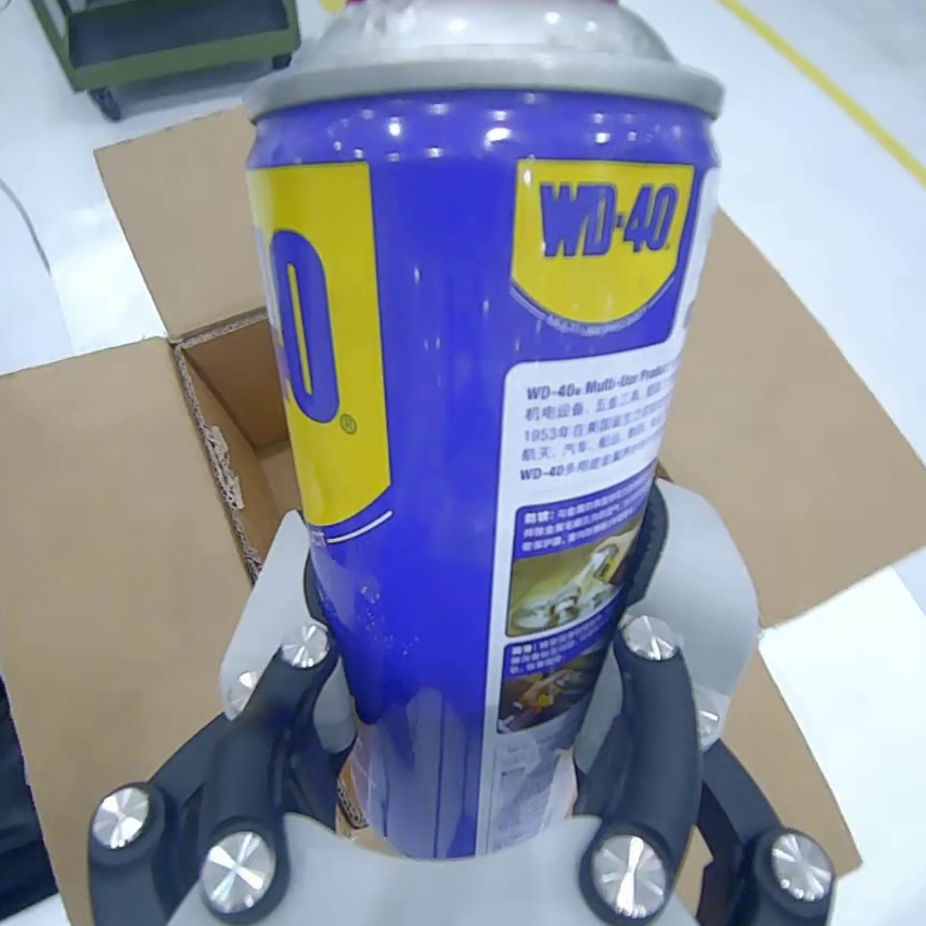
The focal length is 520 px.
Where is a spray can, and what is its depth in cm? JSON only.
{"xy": [481, 177], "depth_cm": 5.0}
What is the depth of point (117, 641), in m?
0.248
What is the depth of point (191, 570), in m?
0.266
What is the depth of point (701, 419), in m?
0.293
